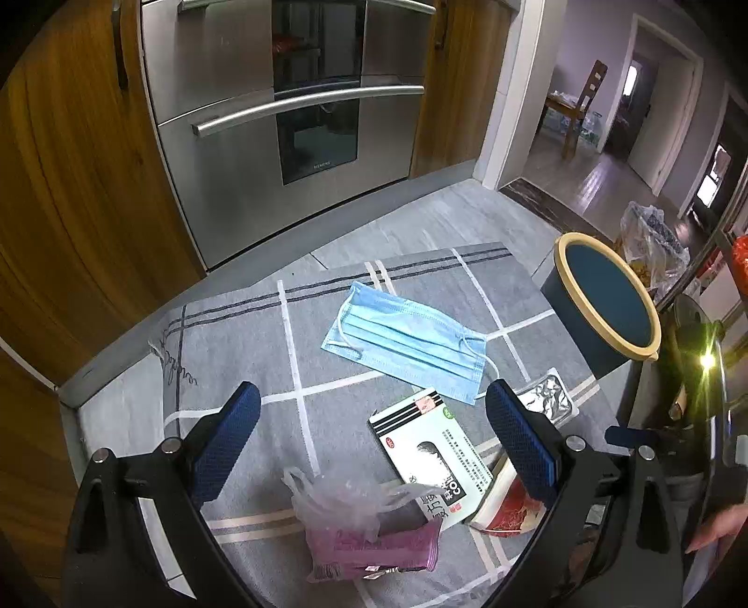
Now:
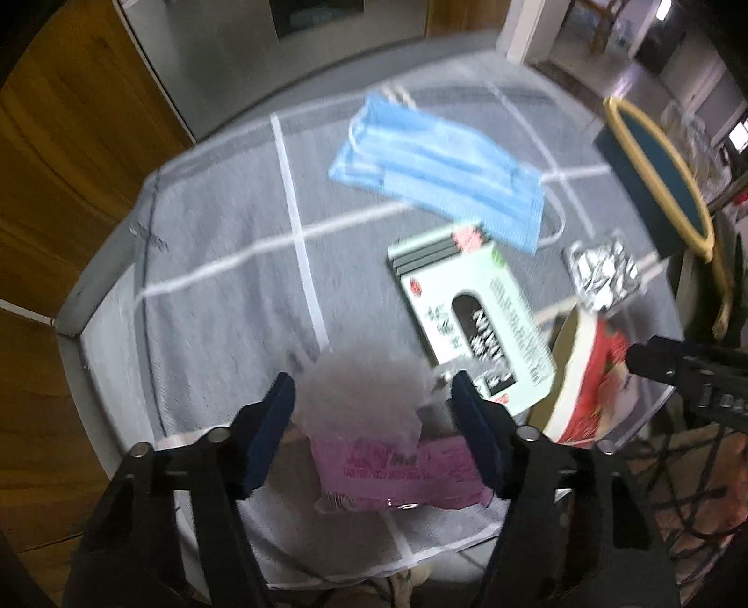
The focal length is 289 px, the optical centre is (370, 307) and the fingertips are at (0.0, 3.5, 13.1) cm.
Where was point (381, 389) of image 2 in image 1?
[355, 501]
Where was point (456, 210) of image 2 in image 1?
[415, 376]
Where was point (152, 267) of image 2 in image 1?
[184, 396]
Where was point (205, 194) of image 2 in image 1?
[226, 345]
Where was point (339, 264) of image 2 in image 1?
[328, 418]
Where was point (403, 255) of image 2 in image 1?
[380, 421]
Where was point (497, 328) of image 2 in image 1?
[448, 462]
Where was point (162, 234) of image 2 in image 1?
[191, 370]
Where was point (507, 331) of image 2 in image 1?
[456, 462]
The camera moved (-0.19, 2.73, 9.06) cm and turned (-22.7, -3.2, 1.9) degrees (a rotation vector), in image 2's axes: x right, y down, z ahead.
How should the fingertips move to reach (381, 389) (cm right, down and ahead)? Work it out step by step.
In image 1: (355, 501)
Lens distortion: too large to triangulate
Estimated depth: about 12.4 cm
Right of the camera: about 0.5 cm
Down from the camera: about 3.7 cm
Offset = (right, down, depth) - fingertips = (0.5, 3.7, 12.4) - (0.0, 3.5, 13.1) = (0.5, 0.2, -0.7) cm
Between the fingers? yes
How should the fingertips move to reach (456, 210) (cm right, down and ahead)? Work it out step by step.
In image 1: (415, 376)
Lens distortion: too large to triangulate
Estimated depth: about 20.1 cm
Right of the camera: about 6.4 cm
Down from the camera: about -7.2 cm
Offset = (right, down, depth) - fingertips = (6.4, -7.2, 20.1) - (0.0, 3.5, 13.1) = (6.4, -10.7, 7.0) cm
Between the fingers? no
